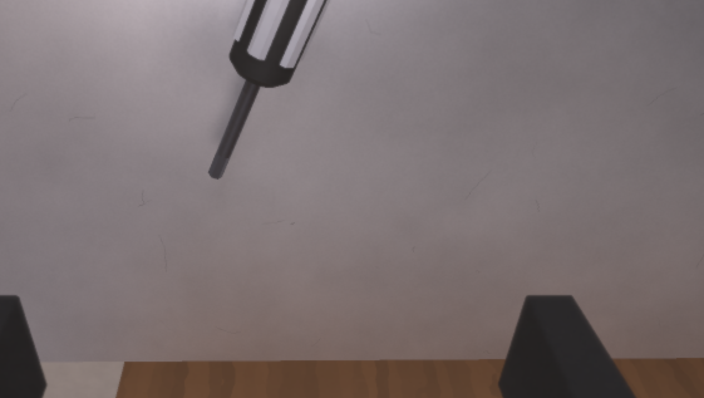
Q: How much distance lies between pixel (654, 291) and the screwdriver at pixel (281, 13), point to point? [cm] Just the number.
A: 21.1
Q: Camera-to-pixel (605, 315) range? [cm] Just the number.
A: 30.1
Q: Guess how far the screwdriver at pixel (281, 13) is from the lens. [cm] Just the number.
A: 17.9
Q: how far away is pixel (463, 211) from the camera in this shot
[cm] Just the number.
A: 25.8
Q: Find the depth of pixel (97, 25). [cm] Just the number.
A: 19.8
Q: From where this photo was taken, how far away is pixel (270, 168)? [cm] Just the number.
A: 23.7
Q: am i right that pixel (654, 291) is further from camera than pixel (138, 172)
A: Yes
